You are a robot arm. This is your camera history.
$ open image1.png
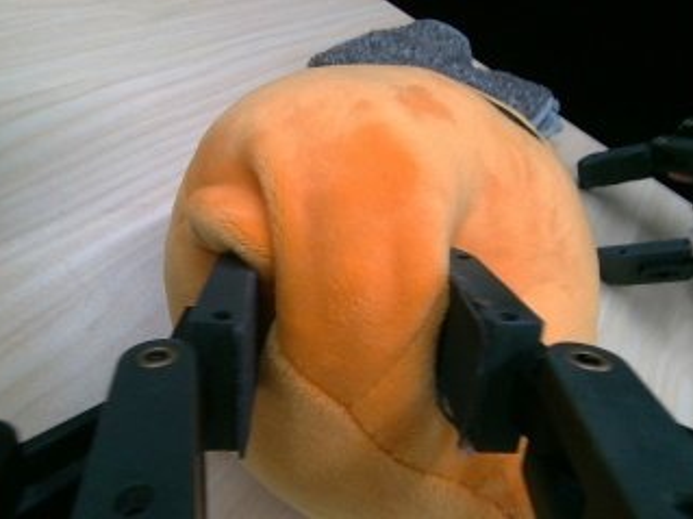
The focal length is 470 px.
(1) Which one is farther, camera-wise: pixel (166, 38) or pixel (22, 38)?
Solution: Pixel (166, 38), I'd say.
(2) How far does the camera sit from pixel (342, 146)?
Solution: I'd estimate 0.089 m.
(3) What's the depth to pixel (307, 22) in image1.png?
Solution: Depth: 0.351 m.
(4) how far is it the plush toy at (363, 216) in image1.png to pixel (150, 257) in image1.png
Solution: Approximately 0.119 m.
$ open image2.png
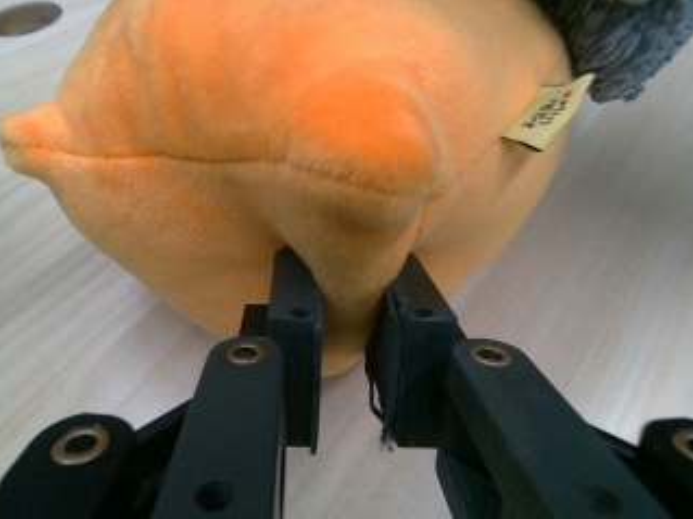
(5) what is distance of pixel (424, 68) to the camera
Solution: About 0.102 m.
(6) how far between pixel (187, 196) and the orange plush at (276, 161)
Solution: Roughly 0.020 m.
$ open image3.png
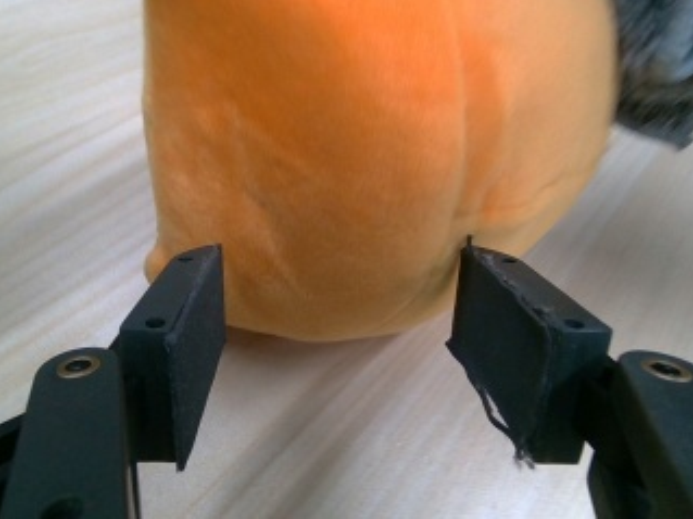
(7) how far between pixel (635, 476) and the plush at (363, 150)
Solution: It comes to 0.071 m.
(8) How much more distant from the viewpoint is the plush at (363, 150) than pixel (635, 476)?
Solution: Approximately 0.033 m.
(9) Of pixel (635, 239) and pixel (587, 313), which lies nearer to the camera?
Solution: Looks like pixel (587, 313).
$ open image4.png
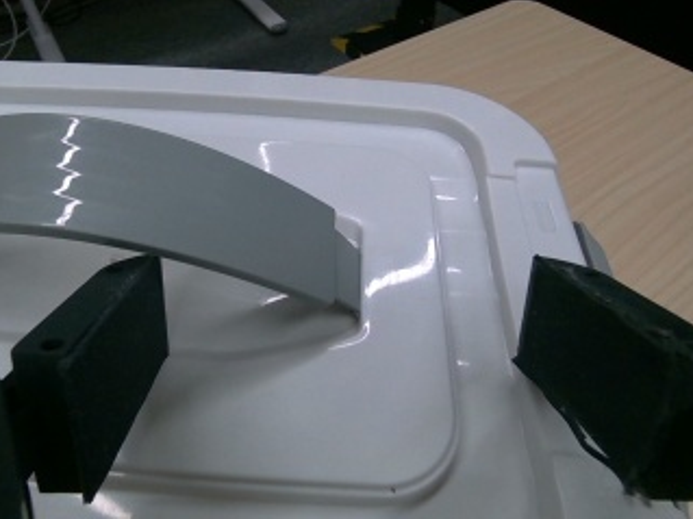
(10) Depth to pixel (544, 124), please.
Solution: Close to 0.381 m.
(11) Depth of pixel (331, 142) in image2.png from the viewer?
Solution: Somewhere near 0.079 m.
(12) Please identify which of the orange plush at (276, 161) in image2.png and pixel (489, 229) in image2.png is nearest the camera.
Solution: Should be the orange plush at (276, 161) in image2.png.
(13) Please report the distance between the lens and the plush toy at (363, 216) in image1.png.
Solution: The camera is 0.086 m from the plush toy at (363, 216) in image1.png.
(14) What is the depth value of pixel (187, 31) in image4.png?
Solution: Depth: 1.681 m.
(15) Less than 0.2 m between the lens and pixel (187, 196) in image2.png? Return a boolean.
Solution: True
